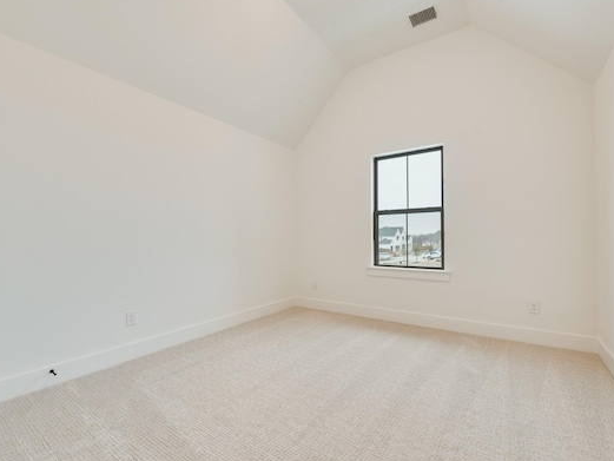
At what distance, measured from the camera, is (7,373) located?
189 cm

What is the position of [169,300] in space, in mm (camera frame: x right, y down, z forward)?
(-1294, 655, 2785)

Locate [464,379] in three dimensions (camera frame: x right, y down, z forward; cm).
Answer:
(112, 105, 209)

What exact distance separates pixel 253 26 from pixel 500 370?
355 centimetres

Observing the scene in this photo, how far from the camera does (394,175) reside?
366cm

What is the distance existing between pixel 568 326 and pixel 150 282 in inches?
146

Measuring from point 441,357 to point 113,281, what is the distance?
9.06ft

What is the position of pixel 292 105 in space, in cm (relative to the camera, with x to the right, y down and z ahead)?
(-18, -157, 377)

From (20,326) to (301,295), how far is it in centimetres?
297

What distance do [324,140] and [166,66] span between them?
2.10 metres

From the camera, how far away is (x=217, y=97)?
307cm

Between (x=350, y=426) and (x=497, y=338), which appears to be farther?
(x=497, y=338)

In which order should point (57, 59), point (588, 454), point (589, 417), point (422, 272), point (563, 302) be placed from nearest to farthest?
point (588, 454) < point (589, 417) < point (57, 59) < point (563, 302) < point (422, 272)

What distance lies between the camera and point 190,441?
147cm

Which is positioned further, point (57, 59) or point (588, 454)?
point (57, 59)

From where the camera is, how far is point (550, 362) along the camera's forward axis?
2.32 m

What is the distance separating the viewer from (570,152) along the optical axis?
8.59 ft

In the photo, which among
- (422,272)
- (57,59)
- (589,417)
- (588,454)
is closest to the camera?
(588,454)

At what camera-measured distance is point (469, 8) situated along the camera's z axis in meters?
2.86

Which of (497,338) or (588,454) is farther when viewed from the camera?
(497,338)

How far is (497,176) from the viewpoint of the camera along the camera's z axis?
2.92 m

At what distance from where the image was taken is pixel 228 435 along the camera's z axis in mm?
1515

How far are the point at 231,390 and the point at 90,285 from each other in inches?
53.6
